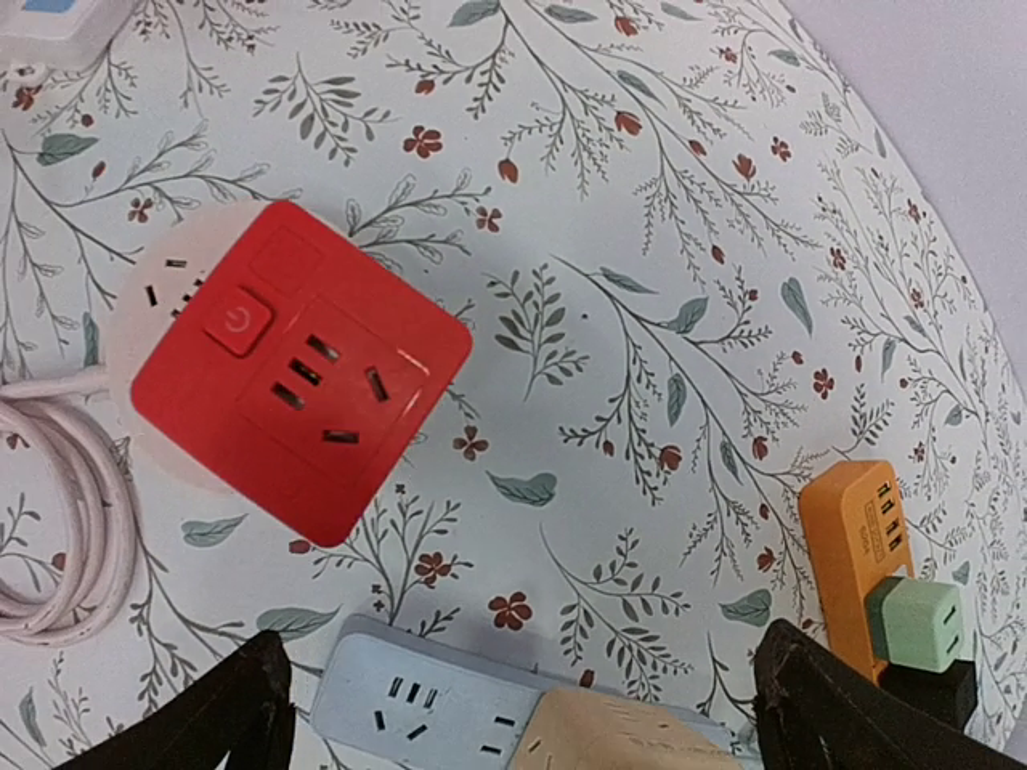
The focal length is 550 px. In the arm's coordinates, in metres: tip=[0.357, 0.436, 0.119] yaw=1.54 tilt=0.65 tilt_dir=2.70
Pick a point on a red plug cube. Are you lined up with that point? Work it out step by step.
Red plug cube: at (297, 376)
Spot straight below the gripper: (436, 566)
Error right in the image ~ -0.042 m
Error up in the image ~ 0.057 m
Image right, in the arm's axes = (cos(yaw), sin(yaw)) = (cos(1.54), sin(1.54)) = (0.031, 1.000)
Image up, in the arm's axes = (-sin(yaw), cos(yaw)) = (-1.000, 0.031)
Move = error right * image right + error up * image up = -0.042 * (0.031, 1.000) + 0.057 * (-1.000, 0.031) = (-0.058, -0.040) m
Goal = tip + move = (0.357, 0.436) + (-0.058, -0.040) = (0.299, 0.396) m
Distance to move = sqrt((-0.058)**2 + (-0.040)**2) = 0.070 m
Lined up (within 0.02 m)? 0.070 >= 0.02, so no
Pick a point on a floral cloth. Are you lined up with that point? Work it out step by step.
Floral cloth: at (714, 292)
Spot straight below the gripper: (436, 566)
Error right in the image ~ 0.133 m
Error up in the image ~ 0.117 m
Image right, in the arm's axes = (cos(yaw), sin(yaw)) = (cos(1.54), sin(1.54)) = (0.031, 1.000)
Image up, in the arm's axes = (-sin(yaw), cos(yaw)) = (-1.000, 0.031)
Move = error right * image right + error up * image up = 0.133 * (0.031, 1.000) + 0.117 * (-1.000, 0.031) = (-0.113, 0.137) m
Goal = tip + move = (0.357, 0.436) + (-0.113, 0.137) = (0.244, 0.573) m
Distance to move = sqrt((-0.113)**2 + 0.137**2) = 0.178 m
Lined up (within 0.02 m)? 0.178 >= 0.02, so no
